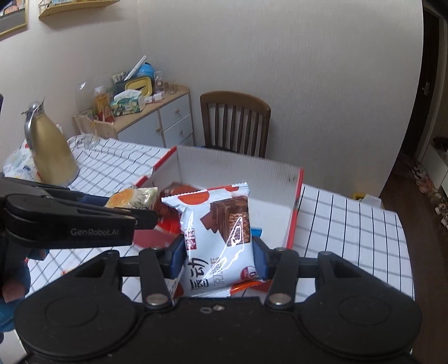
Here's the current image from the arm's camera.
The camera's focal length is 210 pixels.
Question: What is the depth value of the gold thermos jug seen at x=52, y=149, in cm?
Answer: 46.5 cm.

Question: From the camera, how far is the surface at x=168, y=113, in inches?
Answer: 41.2 in.

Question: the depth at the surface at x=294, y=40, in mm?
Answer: 754 mm.

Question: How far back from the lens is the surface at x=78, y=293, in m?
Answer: 0.050 m.

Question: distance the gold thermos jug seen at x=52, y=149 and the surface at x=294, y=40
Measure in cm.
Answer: 107.9 cm.

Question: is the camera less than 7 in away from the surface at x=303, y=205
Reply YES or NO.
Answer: NO.

